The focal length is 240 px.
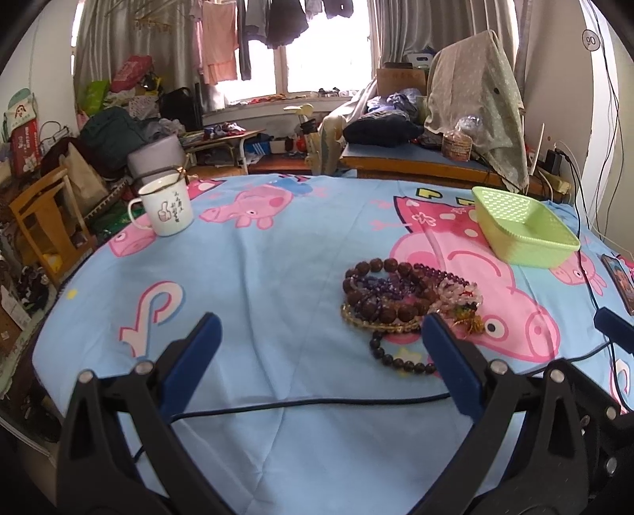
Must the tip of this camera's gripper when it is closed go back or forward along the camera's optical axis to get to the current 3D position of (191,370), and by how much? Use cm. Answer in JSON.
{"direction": "back", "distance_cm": 5.6}

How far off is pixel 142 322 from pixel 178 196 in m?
0.21

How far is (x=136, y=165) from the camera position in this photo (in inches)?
44.81

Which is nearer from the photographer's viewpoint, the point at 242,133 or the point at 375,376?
the point at 375,376

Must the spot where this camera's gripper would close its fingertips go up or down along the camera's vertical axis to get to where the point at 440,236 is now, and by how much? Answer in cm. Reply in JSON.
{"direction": "up", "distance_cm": 5.5}

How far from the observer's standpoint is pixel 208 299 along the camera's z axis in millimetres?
243

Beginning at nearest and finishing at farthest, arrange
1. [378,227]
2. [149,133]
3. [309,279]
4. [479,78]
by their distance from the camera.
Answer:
[309,279], [378,227], [479,78], [149,133]

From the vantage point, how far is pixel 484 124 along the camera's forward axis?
458 mm

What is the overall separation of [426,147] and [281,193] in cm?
46.3

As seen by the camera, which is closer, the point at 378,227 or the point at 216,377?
the point at 216,377

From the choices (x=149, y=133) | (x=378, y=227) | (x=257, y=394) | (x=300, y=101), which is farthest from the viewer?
(x=300, y=101)

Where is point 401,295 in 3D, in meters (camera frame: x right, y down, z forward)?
(0.080, 0.045, 0.229)

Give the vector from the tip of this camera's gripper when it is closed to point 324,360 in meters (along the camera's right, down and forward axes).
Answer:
(0.003, 0.055, 0.056)

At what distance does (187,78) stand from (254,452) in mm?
2481

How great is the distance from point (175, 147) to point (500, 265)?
1884mm

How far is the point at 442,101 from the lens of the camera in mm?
708

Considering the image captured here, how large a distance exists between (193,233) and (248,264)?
0.454 ft

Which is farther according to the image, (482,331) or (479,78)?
(479,78)

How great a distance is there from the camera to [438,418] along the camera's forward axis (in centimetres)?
13.4

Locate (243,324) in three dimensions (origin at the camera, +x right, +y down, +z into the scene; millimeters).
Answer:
(-73, 70, 217)

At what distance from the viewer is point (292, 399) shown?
159 mm

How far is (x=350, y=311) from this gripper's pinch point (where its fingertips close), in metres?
0.10

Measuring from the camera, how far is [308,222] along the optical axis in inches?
14.25

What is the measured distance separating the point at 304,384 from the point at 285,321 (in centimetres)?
6.7

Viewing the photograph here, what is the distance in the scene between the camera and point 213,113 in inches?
67.95

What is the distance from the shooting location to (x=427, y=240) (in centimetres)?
31.6

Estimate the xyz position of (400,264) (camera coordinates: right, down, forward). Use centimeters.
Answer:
(8.9, 1.6, 26.4)
